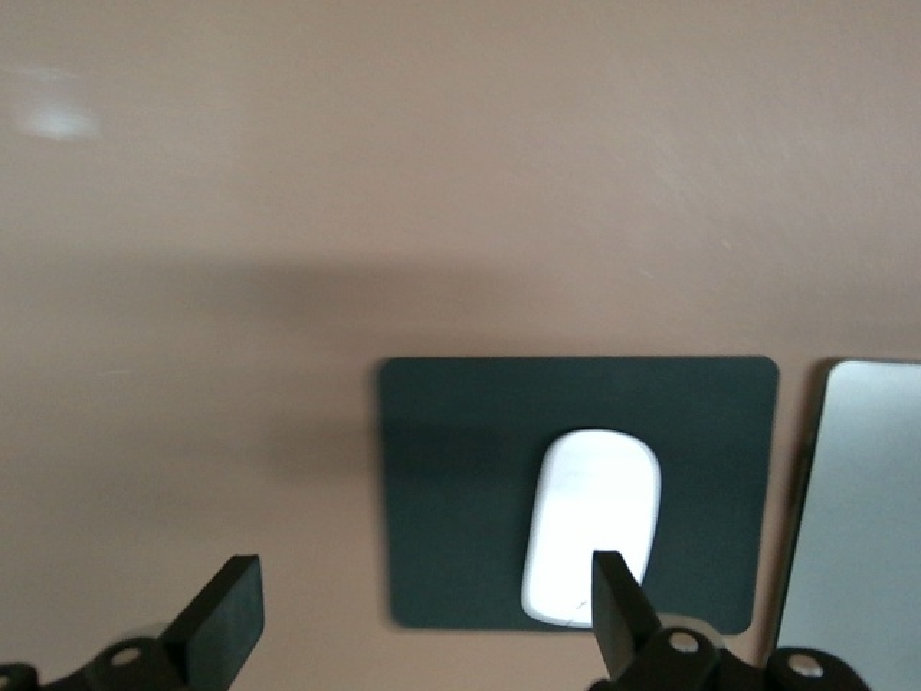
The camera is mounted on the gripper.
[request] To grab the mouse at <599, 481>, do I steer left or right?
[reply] right
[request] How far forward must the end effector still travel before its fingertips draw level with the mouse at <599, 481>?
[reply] 12.6 cm
